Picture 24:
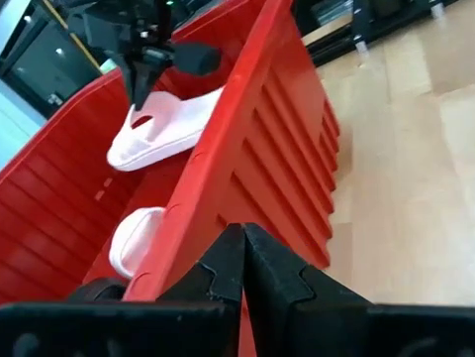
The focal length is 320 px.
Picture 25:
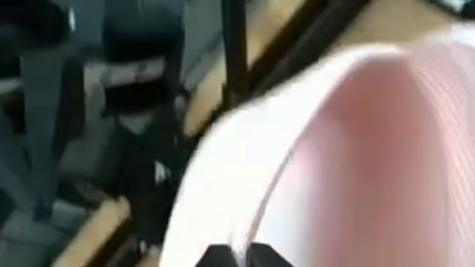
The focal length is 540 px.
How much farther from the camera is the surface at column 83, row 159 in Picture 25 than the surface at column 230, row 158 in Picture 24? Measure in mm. 428 mm.
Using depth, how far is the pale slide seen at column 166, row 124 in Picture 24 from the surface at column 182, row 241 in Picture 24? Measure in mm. Roughly 341 mm.
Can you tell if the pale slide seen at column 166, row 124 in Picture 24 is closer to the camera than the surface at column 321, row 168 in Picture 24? No.
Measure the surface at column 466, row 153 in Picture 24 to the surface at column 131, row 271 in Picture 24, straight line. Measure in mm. Roughly 386 mm.
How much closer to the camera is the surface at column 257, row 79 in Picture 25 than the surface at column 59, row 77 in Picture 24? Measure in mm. 3577 mm.
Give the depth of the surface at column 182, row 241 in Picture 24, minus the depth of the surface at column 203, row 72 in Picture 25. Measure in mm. -637 mm.
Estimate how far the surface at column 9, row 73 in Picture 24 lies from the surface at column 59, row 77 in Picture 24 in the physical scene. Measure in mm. Roughly 693 mm.
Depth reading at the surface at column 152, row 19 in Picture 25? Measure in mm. Roughly 281 mm.
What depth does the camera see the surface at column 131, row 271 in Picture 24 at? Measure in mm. Roughly 395 mm.
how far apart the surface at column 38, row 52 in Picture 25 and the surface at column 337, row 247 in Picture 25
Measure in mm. Roughly 168 mm.
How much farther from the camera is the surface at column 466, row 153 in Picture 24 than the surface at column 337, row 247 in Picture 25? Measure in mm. 157 mm.
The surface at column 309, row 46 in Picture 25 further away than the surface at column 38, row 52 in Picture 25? Yes.
